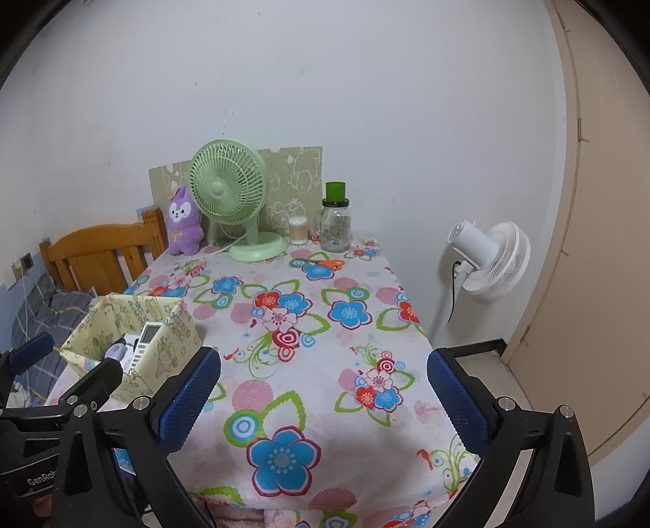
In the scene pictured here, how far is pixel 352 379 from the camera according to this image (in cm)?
32.7

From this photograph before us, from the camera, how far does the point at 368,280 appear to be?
0.553 meters

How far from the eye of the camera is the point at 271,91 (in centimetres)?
56.7

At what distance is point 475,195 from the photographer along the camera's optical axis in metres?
0.740

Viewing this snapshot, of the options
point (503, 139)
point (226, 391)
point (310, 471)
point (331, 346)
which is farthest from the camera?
point (503, 139)

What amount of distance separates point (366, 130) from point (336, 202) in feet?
0.865

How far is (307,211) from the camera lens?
2.507 ft

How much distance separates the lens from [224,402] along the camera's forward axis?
29.1cm

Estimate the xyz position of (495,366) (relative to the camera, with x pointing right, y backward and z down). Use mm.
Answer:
(971, -1109, 499)

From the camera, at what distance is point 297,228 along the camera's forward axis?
2.329ft

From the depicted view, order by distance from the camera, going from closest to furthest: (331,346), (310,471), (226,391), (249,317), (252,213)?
1. (310,471)
2. (226,391)
3. (331,346)
4. (249,317)
5. (252,213)

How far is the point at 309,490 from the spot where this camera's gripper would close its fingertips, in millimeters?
198

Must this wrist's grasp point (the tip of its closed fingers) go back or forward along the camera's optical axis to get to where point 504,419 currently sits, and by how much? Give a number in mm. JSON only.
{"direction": "back", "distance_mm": 75}

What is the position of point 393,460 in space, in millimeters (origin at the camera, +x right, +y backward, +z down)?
(80, -219, 206)

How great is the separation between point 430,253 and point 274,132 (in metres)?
0.666

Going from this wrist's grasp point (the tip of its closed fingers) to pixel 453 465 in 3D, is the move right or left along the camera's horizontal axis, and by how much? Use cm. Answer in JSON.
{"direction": "right", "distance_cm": 15.0}

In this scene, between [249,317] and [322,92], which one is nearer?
[249,317]

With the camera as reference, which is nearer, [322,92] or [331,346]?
[331,346]

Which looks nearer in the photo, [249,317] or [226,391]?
[226,391]

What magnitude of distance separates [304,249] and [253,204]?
0.682 feet

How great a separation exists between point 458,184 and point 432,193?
11.0cm

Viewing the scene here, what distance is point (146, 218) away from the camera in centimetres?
68.6

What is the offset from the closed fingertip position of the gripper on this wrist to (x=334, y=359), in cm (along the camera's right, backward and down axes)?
(1.6, -23.4, 8.5)

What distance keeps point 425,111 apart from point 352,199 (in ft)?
1.259

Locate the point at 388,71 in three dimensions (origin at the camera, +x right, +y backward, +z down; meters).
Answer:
(0.194, -0.537, -0.614)

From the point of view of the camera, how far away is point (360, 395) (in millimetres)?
305

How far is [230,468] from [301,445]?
8.9 centimetres
